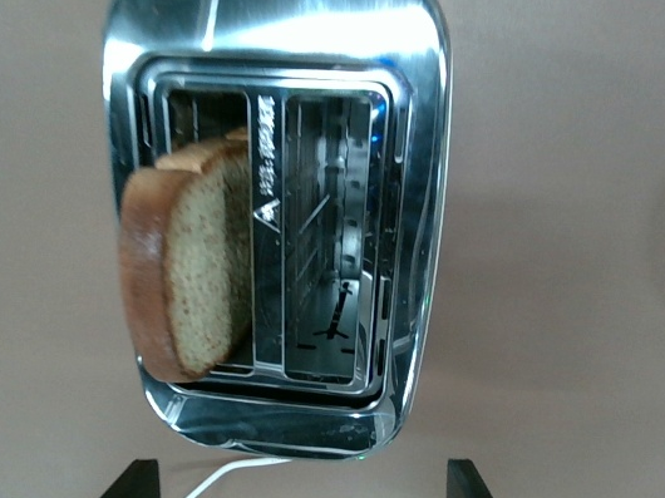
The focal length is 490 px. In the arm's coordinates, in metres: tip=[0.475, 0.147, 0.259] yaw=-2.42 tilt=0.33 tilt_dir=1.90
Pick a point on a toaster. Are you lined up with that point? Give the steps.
Toaster: pixel (330, 67)
Where the gripper would land: (341, 328)
Offset right in the picture ≈ 0.000 m
Offset up in the picture ≈ 0.127 m
Picture right, in the arm's axes = (cos(yaw), sin(yaw)) = (cos(-2.42), sin(-2.42)) = (-0.751, -0.661)
Picture up, in the arm's axes = (-sin(yaw), cos(yaw)) = (0.661, -0.751)
Move = offset right × picture right + offset up × picture up = 0.000 × (-0.751, -0.661) + 0.127 × (0.661, -0.751) = (0.084, -0.095) m
Target = tip + move = (0.475, 0.147) + (0.084, -0.095) = (0.559, 0.052) m
Length of the move = √(0.084² + (-0.095)²) = 0.127 m
Lined up (within 0.02 m)? 0.127 ≥ 0.02, so no
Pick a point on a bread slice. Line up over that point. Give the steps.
Bread slice: pixel (186, 210)
Where the gripper would land: (341, 328)
Offset right in the picture ≈ -0.056 m
Offset up in the picture ≈ 0.074 m
Picture right, in the arm's axes = (cos(yaw), sin(yaw)) = (cos(-2.42), sin(-2.42)) = (-0.751, -0.661)
Picture up, in the arm's axes = (-sin(yaw), cos(yaw)) = (0.661, -0.751)
Move = offset right × picture right + offset up × picture up = -0.056 × (-0.751, -0.661) + 0.074 × (0.661, -0.751) = (0.091, -0.019) m
Target = tip + move = (0.475, 0.147) + (0.091, -0.019) = (0.566, 0.128) m
Length of the move = √(0.091² + (-0.019)²) = 0.093 m
Lined up before the move (within 0.02 m)? 0.093 ≥ 0.02, so no
